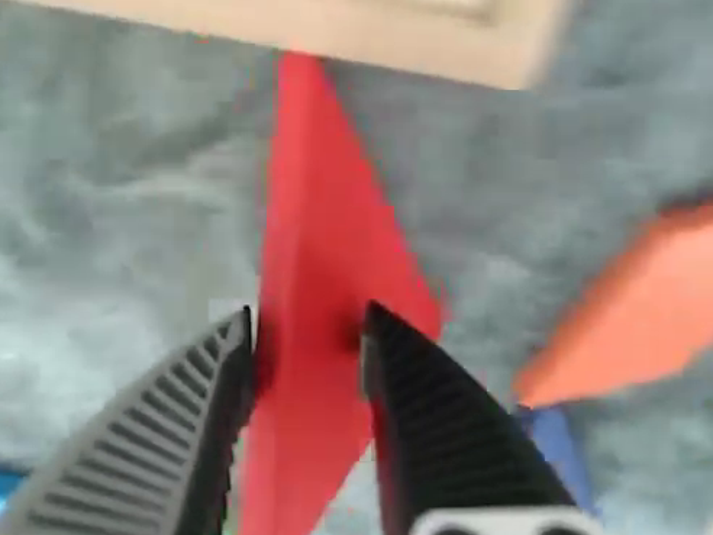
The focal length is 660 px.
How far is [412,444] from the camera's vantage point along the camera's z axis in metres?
0.09

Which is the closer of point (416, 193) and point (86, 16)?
point (86, 16)

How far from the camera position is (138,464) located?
8.6 centimetres

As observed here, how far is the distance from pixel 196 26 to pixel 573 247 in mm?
88

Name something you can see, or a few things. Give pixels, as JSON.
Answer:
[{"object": "red triangle", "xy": [325, 268]}]

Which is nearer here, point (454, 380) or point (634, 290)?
point (454, 380)

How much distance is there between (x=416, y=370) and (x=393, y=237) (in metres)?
0.04

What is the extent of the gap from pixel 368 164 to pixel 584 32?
4.5cm

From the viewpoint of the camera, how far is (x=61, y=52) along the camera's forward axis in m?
0.11

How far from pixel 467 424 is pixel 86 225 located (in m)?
0.08

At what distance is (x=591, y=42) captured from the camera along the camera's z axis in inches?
4.82

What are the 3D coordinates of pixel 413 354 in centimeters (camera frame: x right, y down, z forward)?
(0.9, 1.4, 11.1)

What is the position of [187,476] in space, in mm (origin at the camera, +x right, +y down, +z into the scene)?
(-22, 27, 85)

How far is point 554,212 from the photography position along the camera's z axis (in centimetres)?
13.9

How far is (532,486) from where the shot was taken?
3.36 inches

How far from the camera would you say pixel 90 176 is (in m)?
0.12

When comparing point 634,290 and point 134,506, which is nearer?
point 134,506

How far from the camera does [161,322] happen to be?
14.2cm
